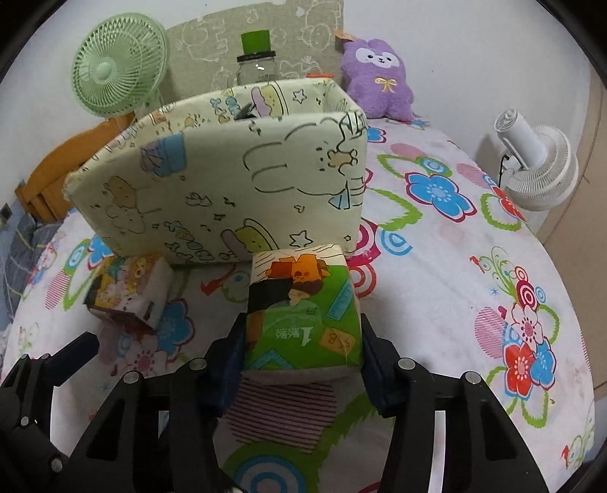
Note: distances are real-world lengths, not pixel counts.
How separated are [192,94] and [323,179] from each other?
55.9 cm

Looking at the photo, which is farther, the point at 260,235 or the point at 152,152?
the point at 260,235

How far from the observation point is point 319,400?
10.2 centimetres

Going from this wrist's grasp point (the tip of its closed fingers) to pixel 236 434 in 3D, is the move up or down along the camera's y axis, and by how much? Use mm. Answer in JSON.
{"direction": "down", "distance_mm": 52}

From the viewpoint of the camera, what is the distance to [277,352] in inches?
3.59

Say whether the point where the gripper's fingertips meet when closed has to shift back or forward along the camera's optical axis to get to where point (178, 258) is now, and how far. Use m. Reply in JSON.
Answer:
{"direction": "forward", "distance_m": 0.020}

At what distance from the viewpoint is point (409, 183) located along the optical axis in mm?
214

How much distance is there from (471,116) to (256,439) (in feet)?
2.596

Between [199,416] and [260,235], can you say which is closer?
[199,416]

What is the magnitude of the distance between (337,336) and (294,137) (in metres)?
0.085

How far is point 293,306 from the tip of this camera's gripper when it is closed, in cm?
2.9

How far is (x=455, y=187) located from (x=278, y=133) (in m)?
0.221

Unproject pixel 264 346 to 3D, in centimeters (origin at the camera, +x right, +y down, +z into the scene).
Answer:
(-1.6, 3.7, 9.3)

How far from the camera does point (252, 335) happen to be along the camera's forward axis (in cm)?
9.7

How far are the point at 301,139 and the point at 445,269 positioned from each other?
5.18 inches

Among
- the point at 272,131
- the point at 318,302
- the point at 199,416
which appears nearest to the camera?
the point at 199,416

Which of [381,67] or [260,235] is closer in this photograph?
[260,235]

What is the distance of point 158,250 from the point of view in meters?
0.140

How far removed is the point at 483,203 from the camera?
193 millimetres

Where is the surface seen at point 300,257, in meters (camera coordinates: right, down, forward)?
(-0.001, -0.001, 0.127)

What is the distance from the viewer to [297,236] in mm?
135

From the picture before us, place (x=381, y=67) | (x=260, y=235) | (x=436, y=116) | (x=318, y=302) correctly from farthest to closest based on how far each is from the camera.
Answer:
(x=436, y=116)
(x=381, y=67)
(x=260, y=235)
(x=318, y=302)

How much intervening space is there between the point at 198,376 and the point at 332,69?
1.922 feet

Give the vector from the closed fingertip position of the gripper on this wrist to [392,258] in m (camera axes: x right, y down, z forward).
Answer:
(0.062, -0.037, 0.026)

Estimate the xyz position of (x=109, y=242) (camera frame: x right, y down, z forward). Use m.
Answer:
(-0.143, -0.013, 0.130)

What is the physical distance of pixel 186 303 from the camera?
0.142m

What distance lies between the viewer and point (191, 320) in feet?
0.442
